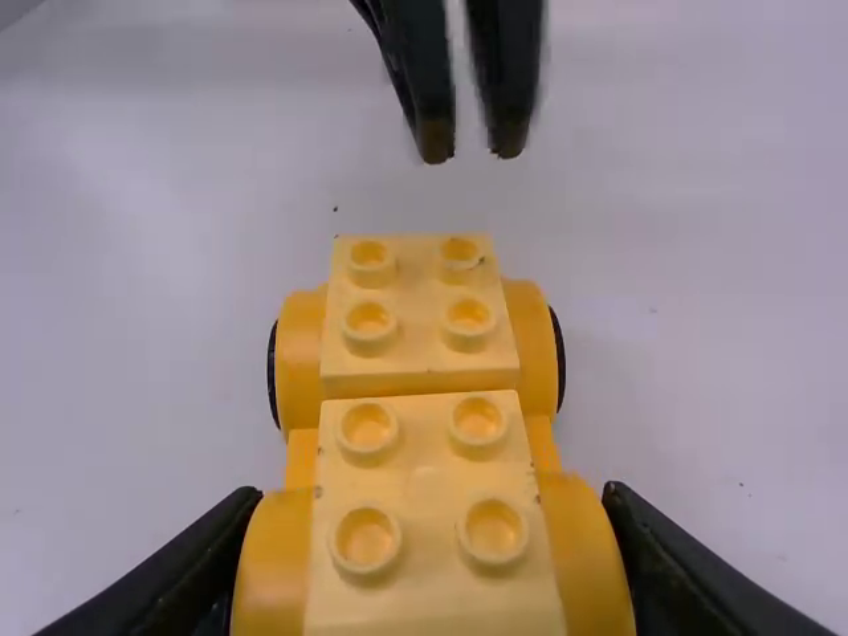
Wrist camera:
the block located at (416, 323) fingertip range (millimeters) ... 36
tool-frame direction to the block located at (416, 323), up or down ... up
